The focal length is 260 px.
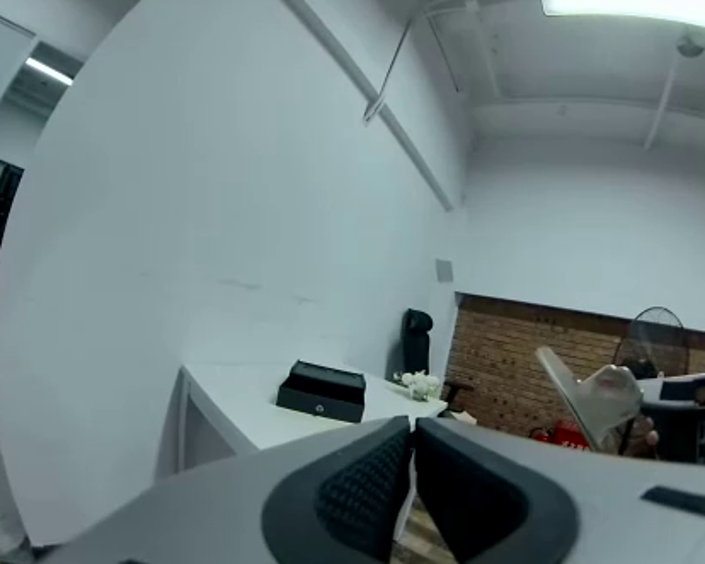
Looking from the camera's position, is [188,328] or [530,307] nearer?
[188,328]

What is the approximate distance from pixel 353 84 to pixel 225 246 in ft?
3.338

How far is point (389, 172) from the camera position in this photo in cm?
150.0

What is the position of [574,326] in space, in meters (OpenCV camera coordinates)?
(1.826, 0.369, 1.619)

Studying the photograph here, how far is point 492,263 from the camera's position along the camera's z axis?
6.667 feet

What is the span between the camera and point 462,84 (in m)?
1.876

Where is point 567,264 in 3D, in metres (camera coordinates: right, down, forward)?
(1.743, -0.159, 1.641)

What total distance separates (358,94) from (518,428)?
2.690 meters

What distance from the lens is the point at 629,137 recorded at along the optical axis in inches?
54.17

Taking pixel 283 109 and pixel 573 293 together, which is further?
pixel 573 293

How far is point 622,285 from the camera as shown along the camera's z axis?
1.340 meters

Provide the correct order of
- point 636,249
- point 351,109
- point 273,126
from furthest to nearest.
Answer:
point 636,249, point 351,109, point 273,126

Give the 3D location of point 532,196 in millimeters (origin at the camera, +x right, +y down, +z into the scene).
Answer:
(1615, -820, 1937)

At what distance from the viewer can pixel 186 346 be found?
2.611 ft

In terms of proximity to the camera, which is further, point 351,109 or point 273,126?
point 351,109

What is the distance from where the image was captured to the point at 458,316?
2.284m

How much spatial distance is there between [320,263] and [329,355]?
476mm

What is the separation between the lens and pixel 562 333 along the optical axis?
5.476 feet

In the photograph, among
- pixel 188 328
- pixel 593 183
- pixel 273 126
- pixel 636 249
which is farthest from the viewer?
pixel 593 183

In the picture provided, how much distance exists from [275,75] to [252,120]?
21.9 centimetres

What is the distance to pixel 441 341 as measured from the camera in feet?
7.272

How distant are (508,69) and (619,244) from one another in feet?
6.039

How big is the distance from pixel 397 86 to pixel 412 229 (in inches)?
37.47
